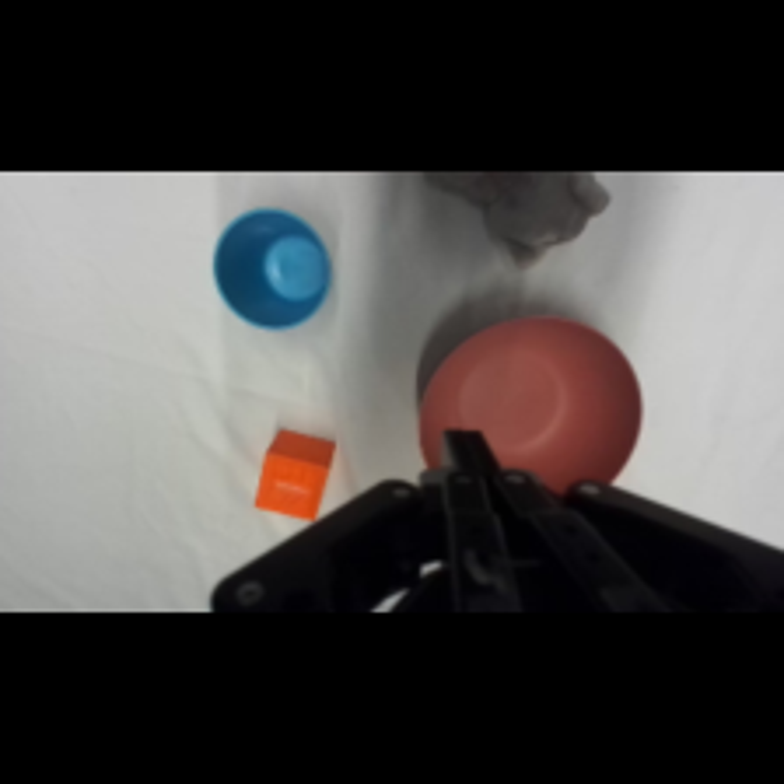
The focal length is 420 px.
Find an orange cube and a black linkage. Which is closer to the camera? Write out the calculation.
Orange cube: pixel (295, 474), depth ≈ 36.1 cm
Black linkage: pixel (463, 533), depth ≈ 9.1 cm
Compare the depths: 9.1 < 36.1
Closer to the camera: black linkage
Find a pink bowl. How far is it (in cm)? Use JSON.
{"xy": [533, 404], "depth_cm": 38.9}
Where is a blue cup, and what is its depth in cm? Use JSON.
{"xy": [274, 267], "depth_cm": 35.7}
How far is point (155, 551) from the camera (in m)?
0.443
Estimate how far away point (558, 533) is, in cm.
9.0
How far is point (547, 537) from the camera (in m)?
0.089
